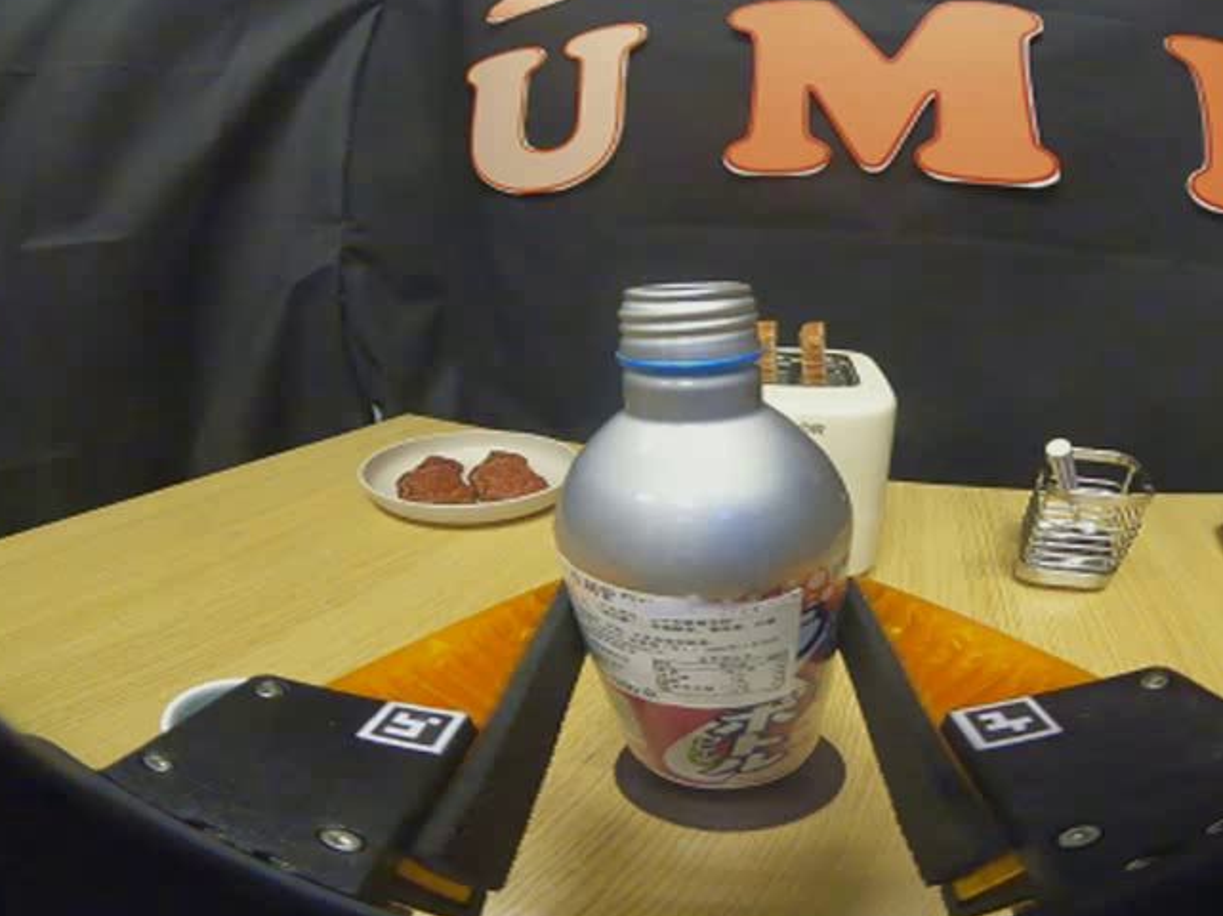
Q1. Is the silver bottle located at x=706, y=525 more than 89mm wide, edge to edge?
[1] No [2] Yes
A1. 1

Q2. what's the real distance the silver bottle located at x=706, y=525 to the white plate located at x=470, y=443
[1] 522mm [2] 925mm [3] 295mm [4] 1639mm
A2. 1

Q3. The silver bottle located at x=706, y=525 or the white plate located at x=470, y=443: which one is farther away from the camera?
[1] the white plate [2] the silver bottle
A3. 1

